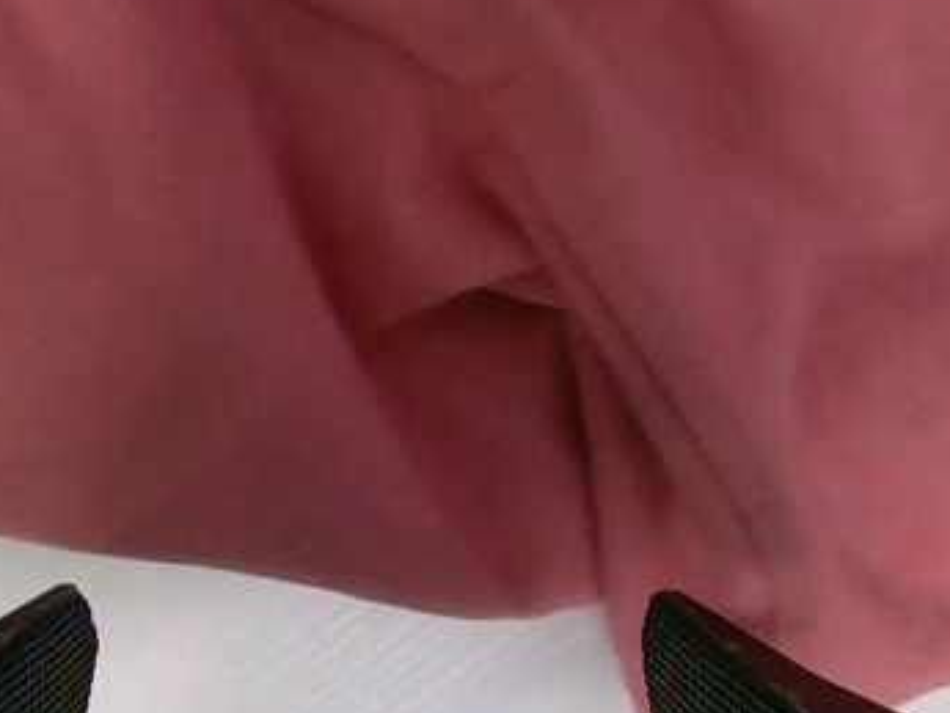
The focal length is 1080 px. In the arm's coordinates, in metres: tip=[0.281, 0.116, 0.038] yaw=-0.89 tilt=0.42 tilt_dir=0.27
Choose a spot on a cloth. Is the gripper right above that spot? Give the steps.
Cloth: pixel (483, 221)
Where the gripper would land: (335, 524)
Error right in the image ~ 0.017 m
Error up in the image ~ 0.052 m
Image right, in the arm's axes = (cos(yaw), sin(yaw)) = (cos(-0.89), sin(-0.89)) = (0.629, -0.777)
Image up, in the arm's axes = (-sin(yaw), cos(yaw)) = (0.777, 0.629)
Move = error right * image right + error up * image up = 0.017 * (0.629, -0.777) + 0.052 * (0.777, 0.629) = (0.051, 0.019) m
Goal = tip + move = (0.281, 0.116) + (0.051, 0.019) = (0.332, 0.135) m
Length of the move = sqrt(0.051**2 + 0.019**2) = 0.054 m
Lined up (within 0.02 m)? 0.054 >= 0.02, so no
